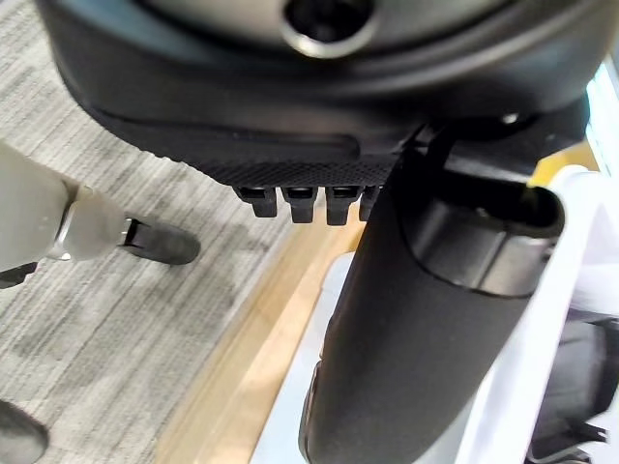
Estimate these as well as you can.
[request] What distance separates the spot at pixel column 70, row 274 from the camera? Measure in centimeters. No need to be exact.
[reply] 45 cm
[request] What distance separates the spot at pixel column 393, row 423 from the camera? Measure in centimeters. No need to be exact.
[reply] 7 cm
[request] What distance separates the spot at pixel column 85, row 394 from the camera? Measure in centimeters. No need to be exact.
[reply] 45 cm
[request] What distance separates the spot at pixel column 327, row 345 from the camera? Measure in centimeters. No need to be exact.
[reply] 8 cm
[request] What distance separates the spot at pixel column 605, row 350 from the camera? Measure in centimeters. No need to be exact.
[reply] 33 cm
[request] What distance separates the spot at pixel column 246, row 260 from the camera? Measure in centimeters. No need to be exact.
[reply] 56 cm
